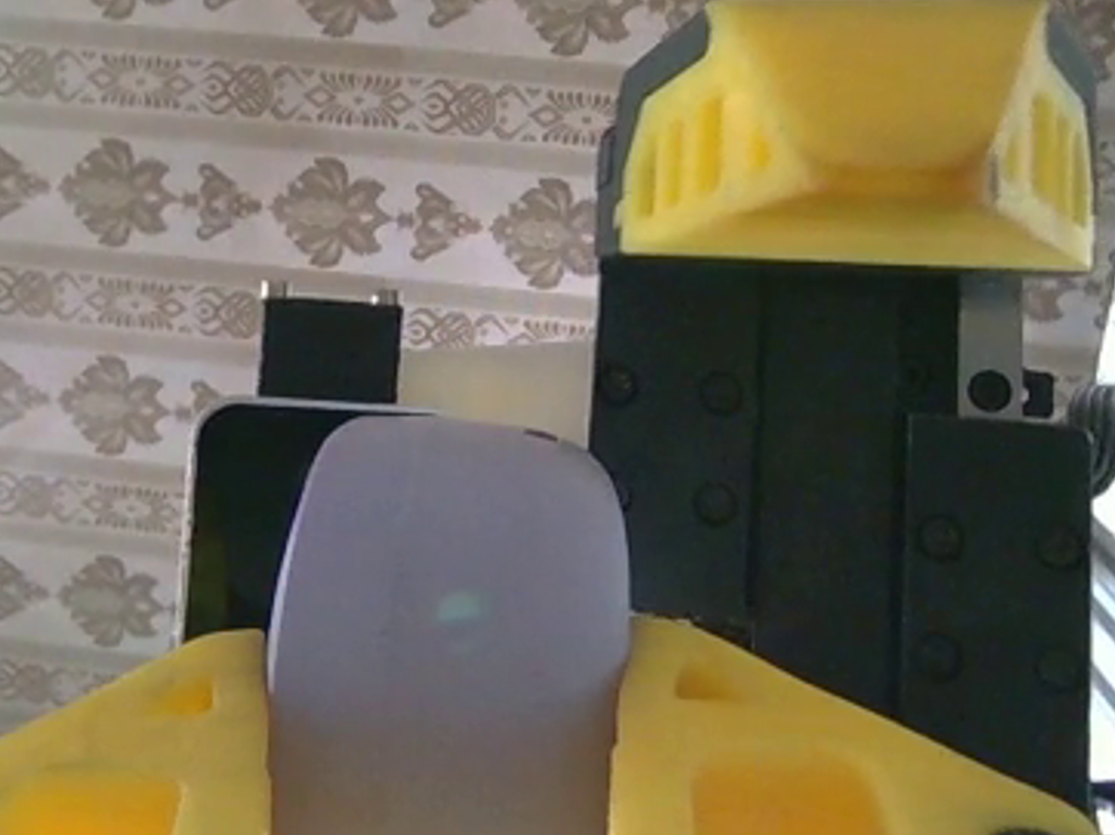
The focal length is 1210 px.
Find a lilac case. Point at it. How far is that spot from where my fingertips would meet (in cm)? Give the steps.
Where the fingertips would meet: at (433, 697), depth ≈ 9.3 cm
Lilac case: at (441, 688), depth ≈ 8.0 cm
Forward = object depth - fingertip depth = 8.0 - 9.3 = -1.3 cm
Right of the fingertips ≈ 0.0 cm
Down from the fingertips ≈ -0.6 cm
Total distance = √(forward² + right² + down²) = √((-1.3)² + 0.0² + (-0.6)²) = 1.4 cm
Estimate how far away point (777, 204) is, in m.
0.12
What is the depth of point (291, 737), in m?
0.08
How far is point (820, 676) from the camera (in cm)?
16.6
